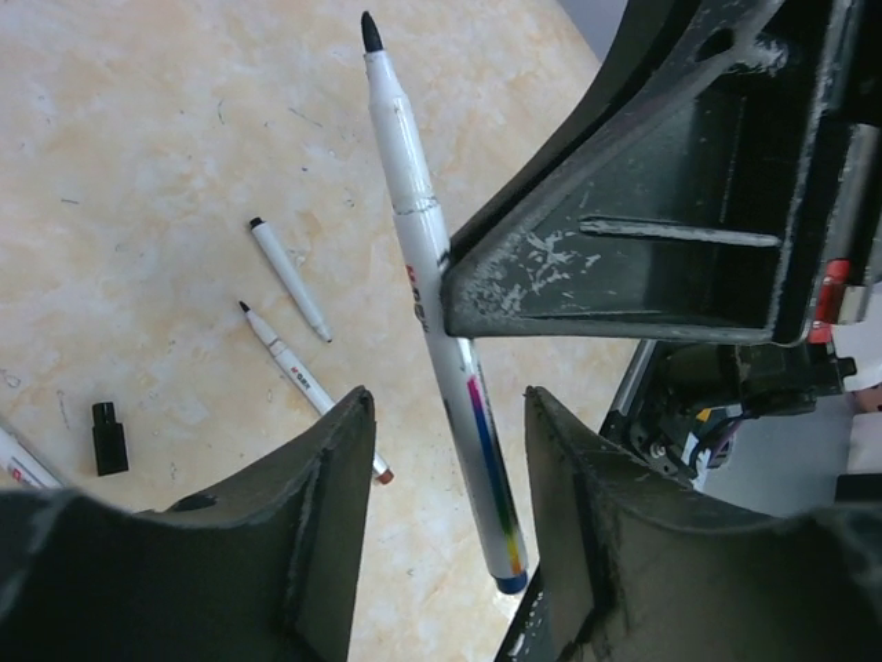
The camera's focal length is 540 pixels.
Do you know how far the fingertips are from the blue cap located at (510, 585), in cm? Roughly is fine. About 5 centimetres from the blue cap located at (510, 585).
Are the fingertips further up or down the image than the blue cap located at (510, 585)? The fingertips are further up in the image.
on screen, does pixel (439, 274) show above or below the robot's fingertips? In the 2D image, pixel (439, 274) is above the robot's fingertips.
